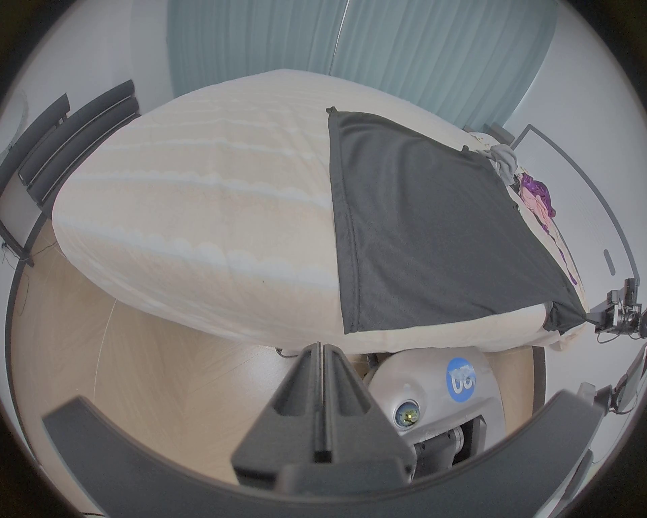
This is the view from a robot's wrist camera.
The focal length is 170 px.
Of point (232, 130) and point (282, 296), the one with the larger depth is point (232, 130).
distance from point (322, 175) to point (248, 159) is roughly 8.9 centimetres
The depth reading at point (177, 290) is 14.1 centimetres.
